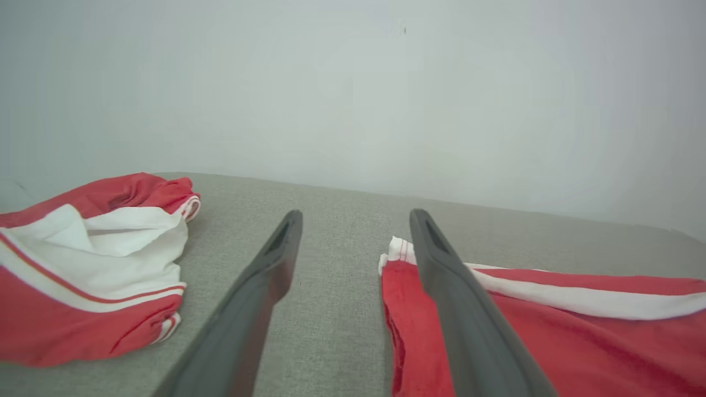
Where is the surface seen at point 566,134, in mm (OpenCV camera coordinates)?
(437, -115, 534)

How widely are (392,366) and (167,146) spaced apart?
0.591 metres

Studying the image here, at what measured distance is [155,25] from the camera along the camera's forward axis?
0.459 metres

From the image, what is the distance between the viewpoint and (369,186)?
1.921 ft

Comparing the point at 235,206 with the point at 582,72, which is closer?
the point at 235,206

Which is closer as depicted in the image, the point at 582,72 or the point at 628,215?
the point at 582,72

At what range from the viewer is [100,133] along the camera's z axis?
21.44 inches

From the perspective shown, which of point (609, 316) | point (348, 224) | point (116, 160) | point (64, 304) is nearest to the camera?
point (64, 304)

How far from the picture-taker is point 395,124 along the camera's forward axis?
52.9 centimetres

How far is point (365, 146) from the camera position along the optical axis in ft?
1.800

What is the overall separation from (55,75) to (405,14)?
2.220 feet

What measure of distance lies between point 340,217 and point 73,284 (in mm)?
248

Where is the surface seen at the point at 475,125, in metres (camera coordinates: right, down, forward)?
(0.245, -0.129, 0.529)

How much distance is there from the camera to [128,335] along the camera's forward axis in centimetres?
16.8

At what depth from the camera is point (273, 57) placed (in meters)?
0.480

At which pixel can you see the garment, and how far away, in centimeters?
[552,330], 20.4 centimeters

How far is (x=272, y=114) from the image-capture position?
0.524 meters

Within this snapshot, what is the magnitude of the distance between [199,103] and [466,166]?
0.551 meters
